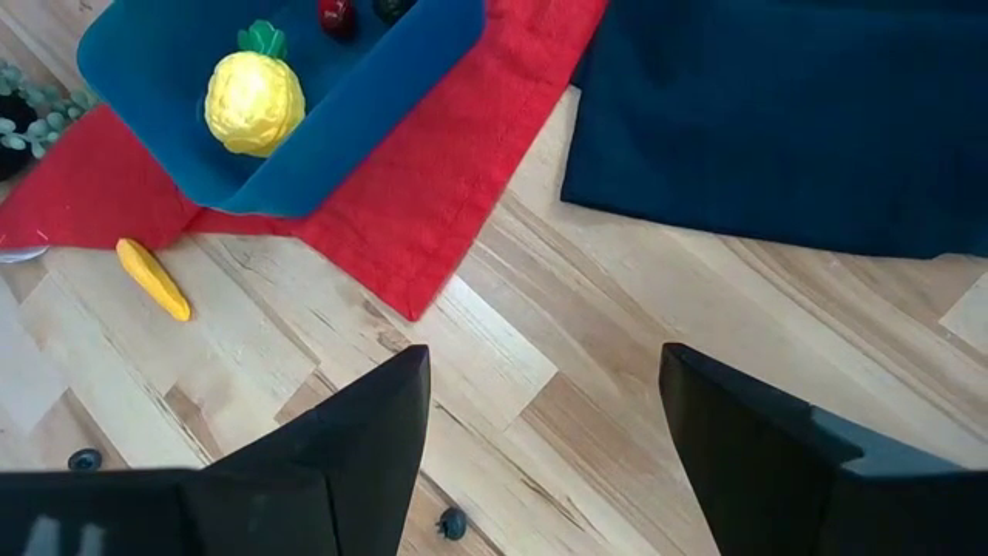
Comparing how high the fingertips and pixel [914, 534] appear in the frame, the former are higher.
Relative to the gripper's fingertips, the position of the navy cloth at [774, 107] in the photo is higher.
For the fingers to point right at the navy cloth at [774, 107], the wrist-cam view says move up.
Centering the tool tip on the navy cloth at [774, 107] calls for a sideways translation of 12.2 cm to the right.
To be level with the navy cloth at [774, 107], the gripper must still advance 16.4 cm.
